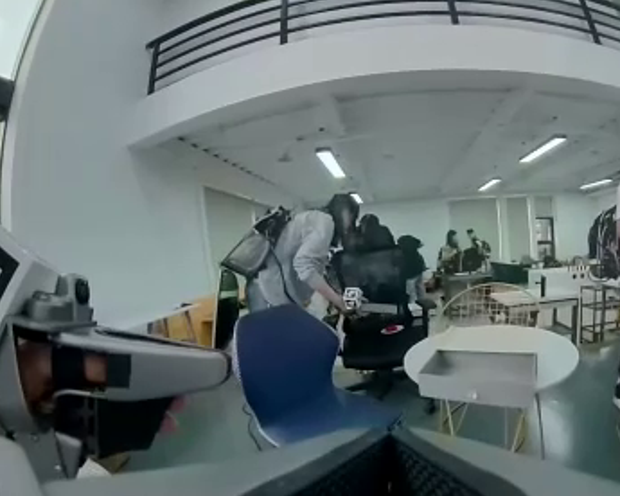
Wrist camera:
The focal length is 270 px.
- farther from lens, the box at (487, 369) or the surface at (313, 76): The surface at (313, 76)
- the surface at (507, 78) depth estimate: 1.7 m
- the surface at (290, 380) depth from viewpoint: 1.0 m
- foreground pick, the surface at (451, 94) vs the surface at (579, 281): The surface at (451, 94)
